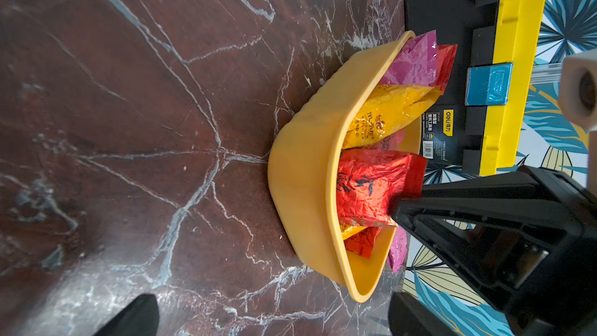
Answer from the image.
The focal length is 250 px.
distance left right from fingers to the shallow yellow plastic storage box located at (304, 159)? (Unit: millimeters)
In the left-right direction, the shallow yellow plastic storage box is displaced from the claw by 20 mm to the right.
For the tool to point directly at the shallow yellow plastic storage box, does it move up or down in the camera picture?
In image space, the end effector points at the shallow yellow plastic storage box after moving up.
